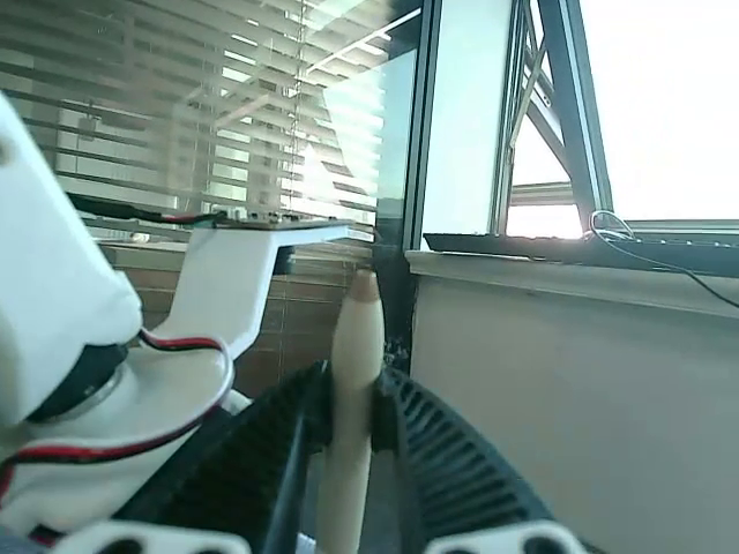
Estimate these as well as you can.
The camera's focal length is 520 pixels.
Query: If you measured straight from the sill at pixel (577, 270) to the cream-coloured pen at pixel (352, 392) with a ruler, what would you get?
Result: 0.42 m
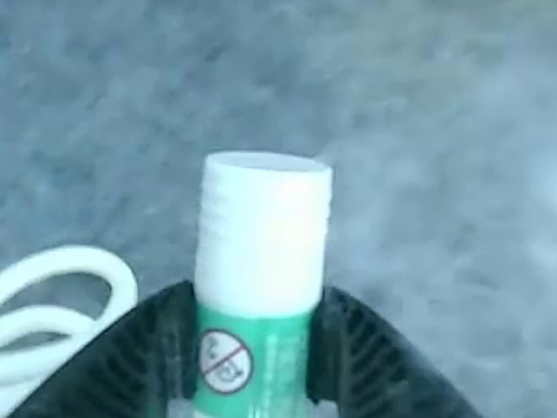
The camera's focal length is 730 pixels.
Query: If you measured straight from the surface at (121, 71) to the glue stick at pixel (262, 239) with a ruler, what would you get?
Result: 0.08 m
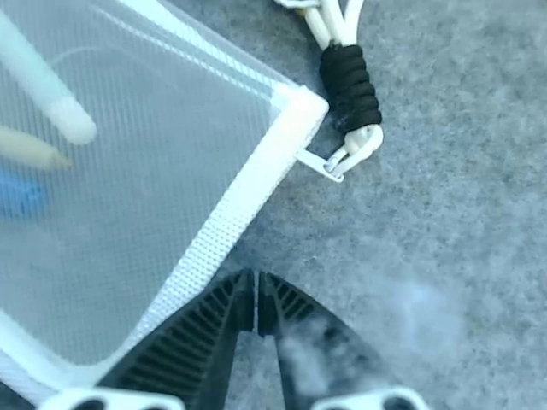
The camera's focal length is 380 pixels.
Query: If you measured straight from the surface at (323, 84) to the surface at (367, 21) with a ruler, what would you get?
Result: 0.03 m
